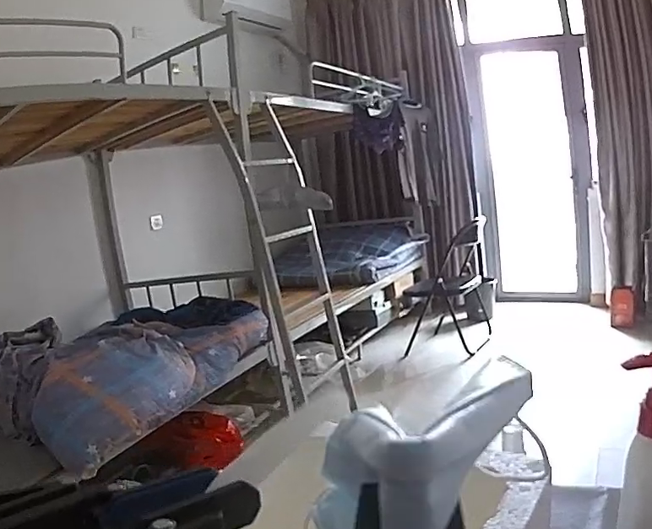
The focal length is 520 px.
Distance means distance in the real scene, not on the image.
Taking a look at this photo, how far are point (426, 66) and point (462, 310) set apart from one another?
1.83 metres

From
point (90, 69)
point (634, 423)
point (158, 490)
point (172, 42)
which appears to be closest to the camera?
point (158, 490)

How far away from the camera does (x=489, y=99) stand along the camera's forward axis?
3625 millimetres

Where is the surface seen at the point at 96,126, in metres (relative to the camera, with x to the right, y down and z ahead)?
(-0.940, -0.594, 1.926)

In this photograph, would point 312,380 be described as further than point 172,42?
No

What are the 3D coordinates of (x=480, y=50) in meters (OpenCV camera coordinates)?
(1.085, -1.665, 3.566)

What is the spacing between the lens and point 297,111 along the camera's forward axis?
2.55 metres

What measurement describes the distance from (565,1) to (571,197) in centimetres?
152.3

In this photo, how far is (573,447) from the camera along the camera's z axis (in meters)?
1.72

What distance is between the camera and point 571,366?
2.44m

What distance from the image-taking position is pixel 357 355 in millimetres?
3022

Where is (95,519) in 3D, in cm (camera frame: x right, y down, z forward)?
(-9.7, 9.5, 17.4)

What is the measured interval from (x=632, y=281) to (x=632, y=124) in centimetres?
109.8

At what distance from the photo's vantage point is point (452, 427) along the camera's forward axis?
9.4cm

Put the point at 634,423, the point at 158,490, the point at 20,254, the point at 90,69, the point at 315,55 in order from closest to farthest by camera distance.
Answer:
the point at 158,490 < the point at 634,423 < the point at 20,254 < the point at 90,69 < the point at 315,55

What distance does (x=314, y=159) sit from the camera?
4.20 metres

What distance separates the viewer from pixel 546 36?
3.32m

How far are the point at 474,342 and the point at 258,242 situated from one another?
1.70 metres

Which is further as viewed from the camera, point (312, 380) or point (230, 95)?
point (312, 380)

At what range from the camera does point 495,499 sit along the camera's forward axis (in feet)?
0.74

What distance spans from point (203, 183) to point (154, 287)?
0.84 metres

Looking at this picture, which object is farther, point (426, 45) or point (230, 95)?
point (426, 45)

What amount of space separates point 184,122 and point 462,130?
208.2cm
